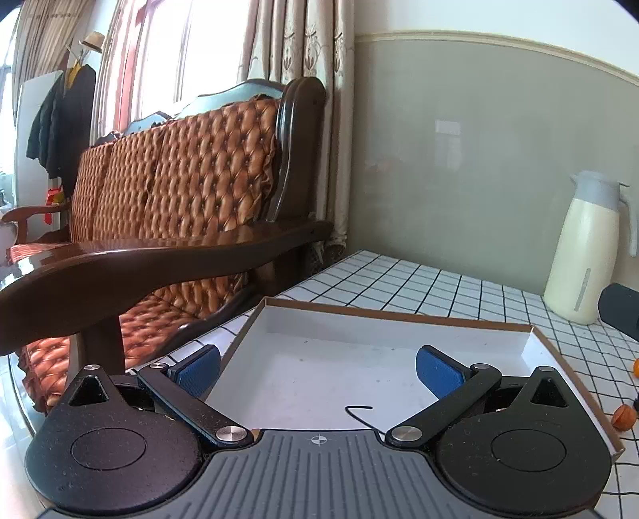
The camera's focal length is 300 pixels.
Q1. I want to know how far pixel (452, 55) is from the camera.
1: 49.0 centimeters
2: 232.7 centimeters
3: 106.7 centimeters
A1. 1: 49.0 centimeters

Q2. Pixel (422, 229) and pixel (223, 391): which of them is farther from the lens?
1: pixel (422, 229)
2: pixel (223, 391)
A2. 1: pixel (422, 229)

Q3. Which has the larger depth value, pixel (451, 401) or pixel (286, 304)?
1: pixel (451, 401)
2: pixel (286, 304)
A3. 2: pixel (286, 304)

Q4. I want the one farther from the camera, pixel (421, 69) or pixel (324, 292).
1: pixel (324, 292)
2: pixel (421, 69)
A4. 2: pixel (421, 69)

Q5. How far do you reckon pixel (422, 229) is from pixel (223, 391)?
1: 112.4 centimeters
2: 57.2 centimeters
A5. 2: 57.2 centimeters

